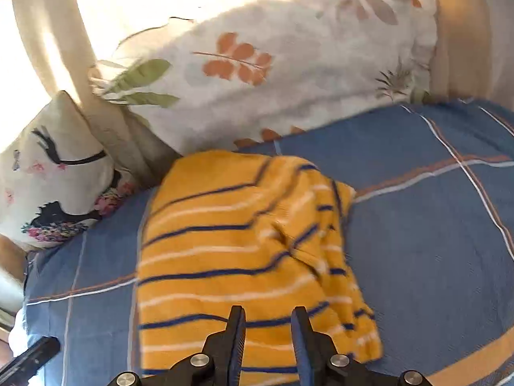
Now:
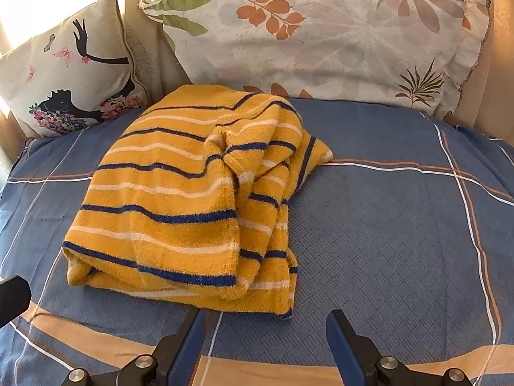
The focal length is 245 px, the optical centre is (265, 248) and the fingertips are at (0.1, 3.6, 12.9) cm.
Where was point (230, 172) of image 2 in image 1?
[307, 267]
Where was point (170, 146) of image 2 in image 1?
[216, 246]
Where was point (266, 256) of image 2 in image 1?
[354, 321]
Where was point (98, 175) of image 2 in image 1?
[146, 289]
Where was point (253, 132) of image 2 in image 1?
[303, 215]
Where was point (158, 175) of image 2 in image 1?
[223, 282]
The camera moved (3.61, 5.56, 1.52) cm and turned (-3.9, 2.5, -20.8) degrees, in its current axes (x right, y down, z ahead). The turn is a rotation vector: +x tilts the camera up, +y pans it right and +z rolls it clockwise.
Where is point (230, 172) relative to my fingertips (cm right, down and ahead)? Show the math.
Same point in image 1: (307, 267)
Lens distortion: small
Corrected for the turn = (307, 267) rotated by (3.9, -2.5, 20.8) degrees = (290, 262)
Parallax in y = 262 - 172 = 90 px
Pixels from centre = 262 - 248 = 14 px
Depth = (focal length * move down - pixels from centre * move ahead) / parallax = (245 * 5.56 - 14 * 1.52) / 90 = (1362.2 - 21.28) / 90 = 1340.92 / 90 = 14.9 cm
Right of the camera: about -2.3 cm
Down from the camera: about -4.8 cm
Offset = (right, down, depth) - fingertips = (-2.3, -4.8, 14.9) - (0.1, 3.6, 12.9) = (-2.4, -8.4, 2.0) cm
Between the fingers? no
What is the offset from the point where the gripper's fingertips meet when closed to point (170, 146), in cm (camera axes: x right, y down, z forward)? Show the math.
Same point in image 1: (216, 246)
Lens distortion: too large to triangulate
Estimated depth: about 18.5 cm
Right of the camera: about -8.1 cm
Down from the camera: about -8.6 cm
Offset = (right, down, depth) - fingertips = (-8.1, -8.6, 18.5) - (0.1, 3.6, 12.9) = (-8.2, -12.2, 5.6) cm
Between the fingers? no
